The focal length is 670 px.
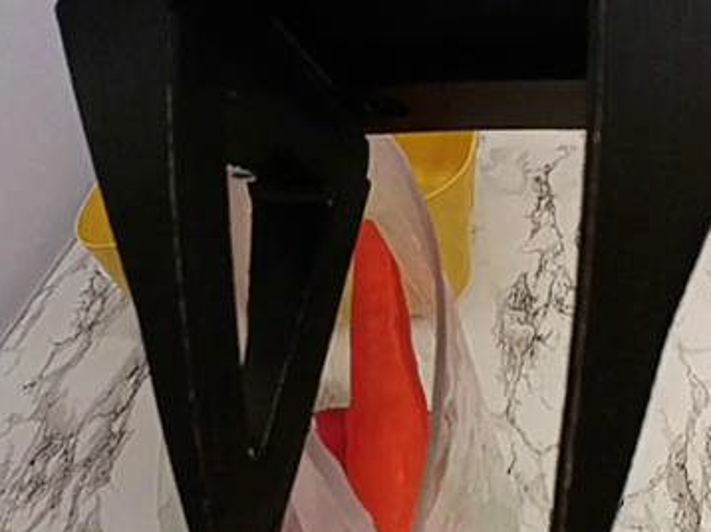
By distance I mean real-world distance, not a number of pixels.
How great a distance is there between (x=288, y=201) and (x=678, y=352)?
1.260 ft

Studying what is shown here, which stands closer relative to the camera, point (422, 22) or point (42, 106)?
point (422, 22)

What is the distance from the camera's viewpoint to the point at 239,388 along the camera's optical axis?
0.272ft

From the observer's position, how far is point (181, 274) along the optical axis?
74 millimetres

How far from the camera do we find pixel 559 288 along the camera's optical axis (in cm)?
48.4

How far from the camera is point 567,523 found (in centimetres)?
6.4

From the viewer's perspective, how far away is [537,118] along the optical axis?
113 mm

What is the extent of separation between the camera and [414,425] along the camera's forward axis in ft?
0.769

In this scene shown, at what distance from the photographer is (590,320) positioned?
0.059 m

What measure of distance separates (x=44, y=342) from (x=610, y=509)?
2.067ft

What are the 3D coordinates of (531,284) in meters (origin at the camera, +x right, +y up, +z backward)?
(0.133, -0.013, -0.496)

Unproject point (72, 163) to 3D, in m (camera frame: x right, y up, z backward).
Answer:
(-0.331, 0.125, -0.738)

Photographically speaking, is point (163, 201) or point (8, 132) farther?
point (8, 132)

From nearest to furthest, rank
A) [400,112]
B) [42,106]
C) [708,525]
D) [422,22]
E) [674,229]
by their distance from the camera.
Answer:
[674,229] < [422,22] < [400,112] < [708,525] < [42,106]

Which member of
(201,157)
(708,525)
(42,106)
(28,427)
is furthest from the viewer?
(42,106)

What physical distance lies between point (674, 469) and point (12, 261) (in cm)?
65.0

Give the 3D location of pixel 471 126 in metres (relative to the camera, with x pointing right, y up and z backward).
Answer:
(0.021, 0.026, -0.120)

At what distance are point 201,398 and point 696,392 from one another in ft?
1.308

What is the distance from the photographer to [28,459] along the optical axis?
1.629ft

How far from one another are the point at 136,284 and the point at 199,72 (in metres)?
0.026

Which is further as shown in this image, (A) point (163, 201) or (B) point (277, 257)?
(B) point (277, 257)

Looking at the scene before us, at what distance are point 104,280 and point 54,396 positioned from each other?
5.45 inches

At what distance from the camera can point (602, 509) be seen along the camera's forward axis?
0.063m
